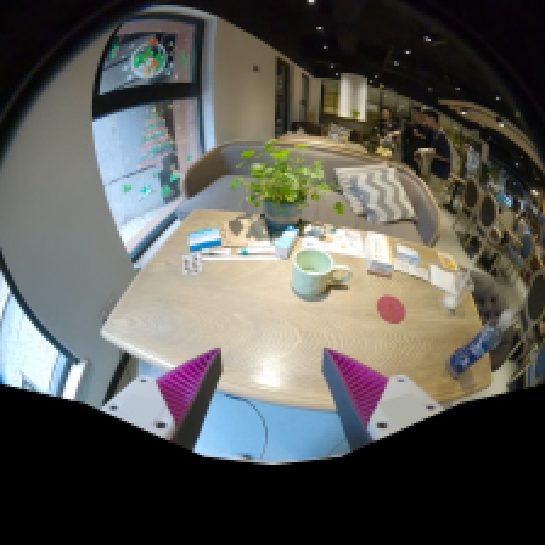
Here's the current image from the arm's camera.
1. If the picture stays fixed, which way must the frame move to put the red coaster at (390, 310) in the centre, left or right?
right
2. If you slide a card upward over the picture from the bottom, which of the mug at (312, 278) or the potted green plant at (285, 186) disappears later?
the potted green plant
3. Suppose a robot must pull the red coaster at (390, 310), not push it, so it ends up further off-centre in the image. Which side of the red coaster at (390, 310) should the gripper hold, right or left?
right
